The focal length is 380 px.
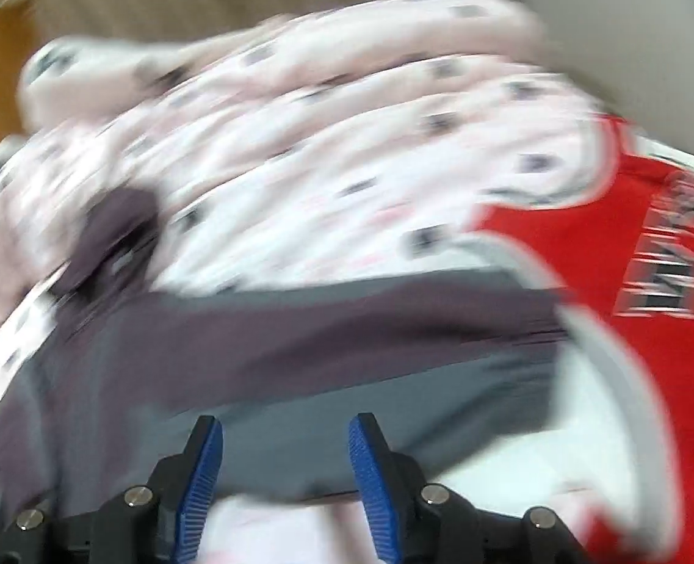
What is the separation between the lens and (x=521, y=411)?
0.16 m

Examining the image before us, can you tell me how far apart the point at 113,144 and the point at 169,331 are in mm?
379

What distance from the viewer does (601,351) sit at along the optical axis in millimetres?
161

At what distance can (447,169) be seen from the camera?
33.2 centimetres

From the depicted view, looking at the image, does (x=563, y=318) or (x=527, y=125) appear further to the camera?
(x=527, y=125)

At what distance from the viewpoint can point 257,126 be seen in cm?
41.6

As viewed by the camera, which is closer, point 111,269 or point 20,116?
point 111,269

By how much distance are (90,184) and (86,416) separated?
1.229 ft

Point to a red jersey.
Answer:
(661, 295)

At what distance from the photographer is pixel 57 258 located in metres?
0.48

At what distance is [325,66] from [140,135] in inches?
12.15

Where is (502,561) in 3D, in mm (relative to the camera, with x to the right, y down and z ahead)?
(38, 59, 61)

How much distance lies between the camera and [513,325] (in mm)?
178

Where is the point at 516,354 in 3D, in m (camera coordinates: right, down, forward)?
(0.085, 0.033, 0.171)

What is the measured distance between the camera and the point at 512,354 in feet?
0.56

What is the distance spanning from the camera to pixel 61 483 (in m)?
0.20

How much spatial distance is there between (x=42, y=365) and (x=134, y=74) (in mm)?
638

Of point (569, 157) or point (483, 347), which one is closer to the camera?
point (483, 347)
